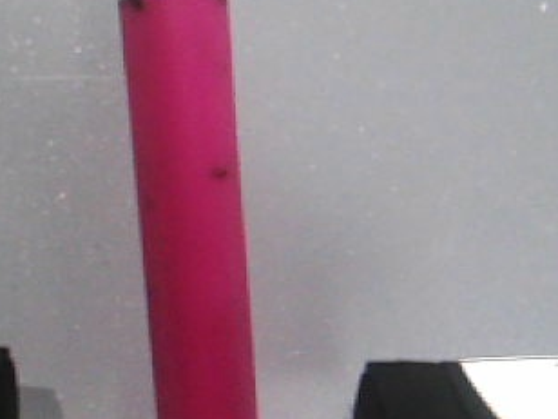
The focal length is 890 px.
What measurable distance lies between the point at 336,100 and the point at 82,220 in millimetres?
44

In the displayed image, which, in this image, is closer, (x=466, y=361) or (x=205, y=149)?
(x=205, y=149)

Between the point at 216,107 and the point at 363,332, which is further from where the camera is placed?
the point at 363,332

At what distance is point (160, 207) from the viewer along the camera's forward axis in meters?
0.12

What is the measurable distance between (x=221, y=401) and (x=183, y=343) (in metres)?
0.01

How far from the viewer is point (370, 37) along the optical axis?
0.462ft

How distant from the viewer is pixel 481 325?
0.15 metres

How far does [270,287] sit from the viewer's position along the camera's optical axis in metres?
0.14

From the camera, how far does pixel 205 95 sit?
0.12 meters

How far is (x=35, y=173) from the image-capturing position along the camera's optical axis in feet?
0.44

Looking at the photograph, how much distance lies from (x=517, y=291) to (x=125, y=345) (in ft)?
0.21

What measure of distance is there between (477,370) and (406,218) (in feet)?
0.09

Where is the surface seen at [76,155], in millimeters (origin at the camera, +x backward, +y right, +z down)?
(-136, -31, -8)

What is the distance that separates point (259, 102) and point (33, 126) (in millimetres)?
35

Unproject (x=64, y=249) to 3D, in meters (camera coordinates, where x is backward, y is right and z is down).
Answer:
(-0.137, -0.034, 0.006)

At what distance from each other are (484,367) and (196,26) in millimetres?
73

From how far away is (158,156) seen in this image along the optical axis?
0.12m

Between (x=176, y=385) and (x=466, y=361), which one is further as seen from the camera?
(x=466, y=361)

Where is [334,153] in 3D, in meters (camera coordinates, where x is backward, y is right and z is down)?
(-0.142, 0.009, -0.009)

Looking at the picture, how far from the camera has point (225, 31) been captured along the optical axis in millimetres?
125

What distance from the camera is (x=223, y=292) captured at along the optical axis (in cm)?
12.7
